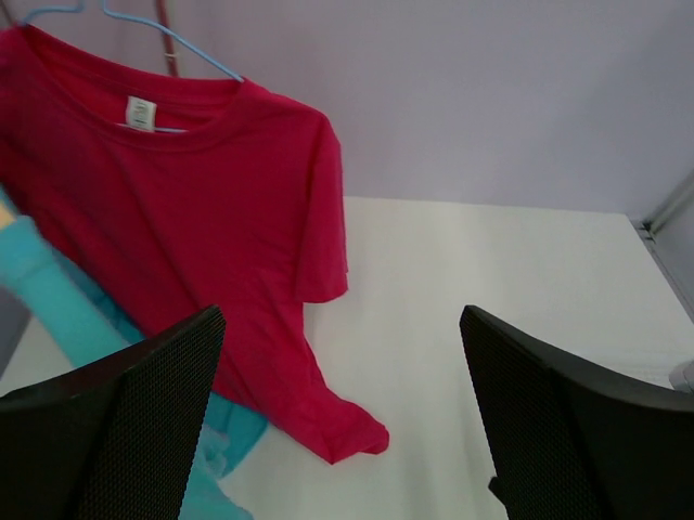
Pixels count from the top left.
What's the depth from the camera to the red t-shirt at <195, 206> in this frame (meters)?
0.484m
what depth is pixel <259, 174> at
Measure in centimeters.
44.3cm
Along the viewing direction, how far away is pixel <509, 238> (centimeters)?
83.2cm
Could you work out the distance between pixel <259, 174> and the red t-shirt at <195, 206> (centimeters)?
9.6cm
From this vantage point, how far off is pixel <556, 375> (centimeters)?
8.6cm
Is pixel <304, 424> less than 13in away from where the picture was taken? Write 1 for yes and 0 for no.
0
